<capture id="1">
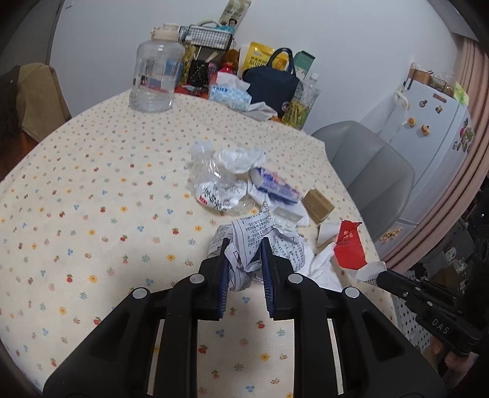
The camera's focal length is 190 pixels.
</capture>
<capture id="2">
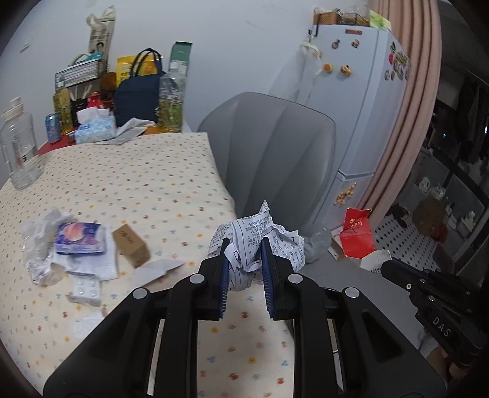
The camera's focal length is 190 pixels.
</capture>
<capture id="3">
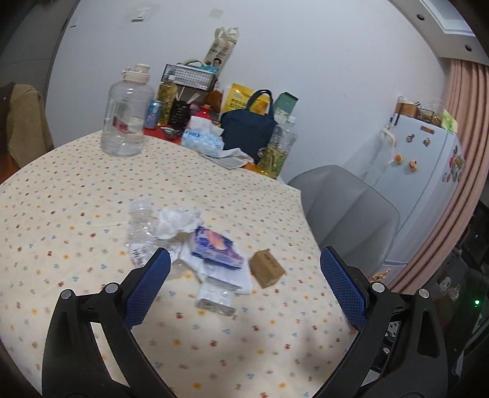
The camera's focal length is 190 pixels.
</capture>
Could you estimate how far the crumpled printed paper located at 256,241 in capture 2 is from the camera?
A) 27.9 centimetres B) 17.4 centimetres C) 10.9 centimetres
C)
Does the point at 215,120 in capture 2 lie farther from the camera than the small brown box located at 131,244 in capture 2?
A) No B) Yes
B)
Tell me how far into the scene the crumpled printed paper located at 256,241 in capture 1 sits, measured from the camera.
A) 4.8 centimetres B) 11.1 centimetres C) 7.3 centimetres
B)
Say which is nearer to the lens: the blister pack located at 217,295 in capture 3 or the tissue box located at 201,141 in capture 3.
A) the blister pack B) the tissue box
A)
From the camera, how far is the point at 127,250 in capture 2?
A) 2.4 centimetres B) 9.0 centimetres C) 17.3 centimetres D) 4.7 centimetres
C)
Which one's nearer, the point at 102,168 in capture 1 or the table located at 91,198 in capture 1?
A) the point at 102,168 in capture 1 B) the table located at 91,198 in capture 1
B)
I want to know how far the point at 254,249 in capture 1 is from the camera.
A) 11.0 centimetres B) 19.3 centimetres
A)
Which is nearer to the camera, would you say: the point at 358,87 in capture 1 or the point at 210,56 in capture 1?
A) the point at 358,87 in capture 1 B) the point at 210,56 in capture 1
B)
